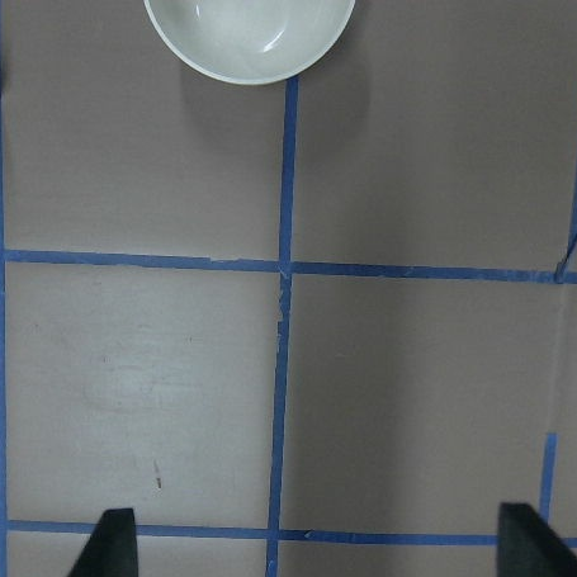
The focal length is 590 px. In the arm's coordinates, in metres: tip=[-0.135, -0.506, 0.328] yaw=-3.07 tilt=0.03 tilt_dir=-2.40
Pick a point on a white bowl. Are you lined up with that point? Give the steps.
White bowl: at (249, 31)
Going straight down, the gripper lands at: (276, 335)
Offset right in the picture ≈ -0.017 m
Offset up in the picture ≈ 0.244 m
Picture right, in the arm's axes = (cos(yaw), sin(yaw)) = (cos(-3.07), sin(-3.07)) = (-0.997, -0.072)
Picture up, in the arm's axes = (-sin(yaw), cos(yaw)) = (0.072, -0.997)
Move = offset right · picture right + offset up · picture up = -0.017 · (-0.997, -0.072) + 0.244 · (0.072, -0.997) = (0.035, -0.242) m
Target = tip + move = (-0.135, -0.506) + (0.035, -0.242) = (-0.100, -0.748) m
Length of the move = √(0.035² + (-0.242)²) = 0.245 m
Lined up (within 0.02 m)? 0.245 ≥ 0.02, so no
